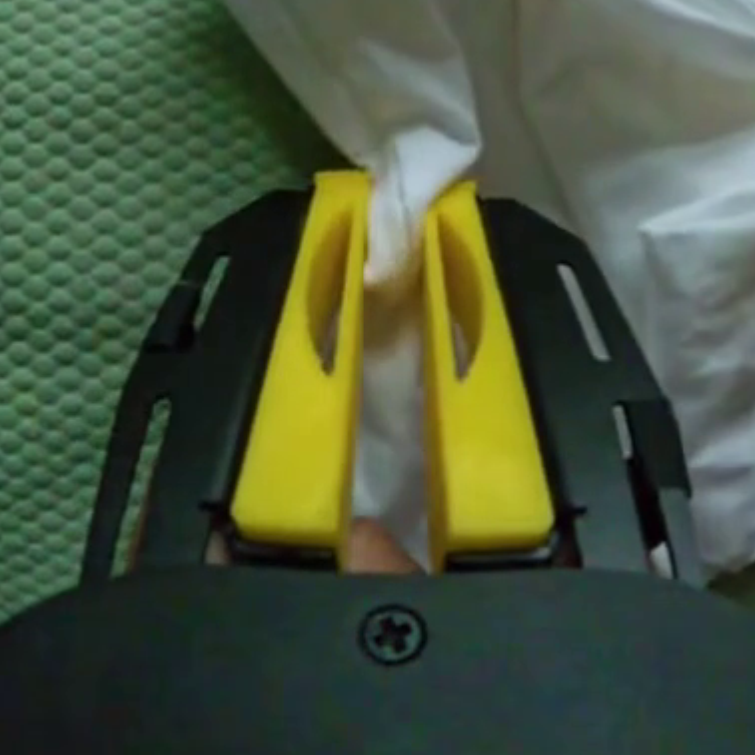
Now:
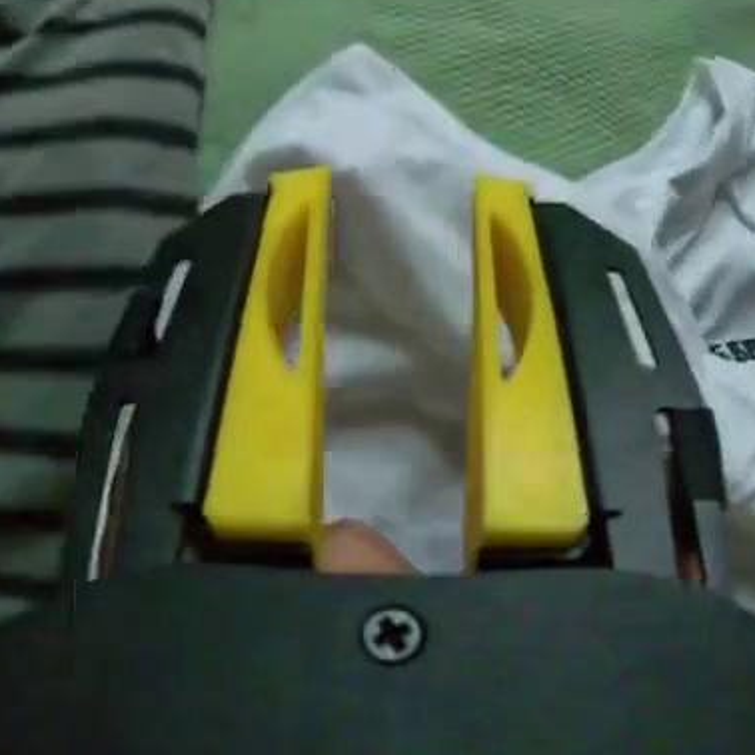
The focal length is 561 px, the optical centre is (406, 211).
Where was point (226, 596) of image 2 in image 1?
on the gripper
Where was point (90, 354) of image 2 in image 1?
out of view
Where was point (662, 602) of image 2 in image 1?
on the gripper
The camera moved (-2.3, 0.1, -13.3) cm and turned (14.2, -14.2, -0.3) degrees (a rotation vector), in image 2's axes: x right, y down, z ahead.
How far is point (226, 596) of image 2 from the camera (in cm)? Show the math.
In image 1: it moves with the camera, so can't triangulate
Depth by eye ≈ 4.9 cm
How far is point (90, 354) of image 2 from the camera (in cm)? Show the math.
In image 1: out of view, so can't triangulate
Depth by eye ≈ 23.5 cm
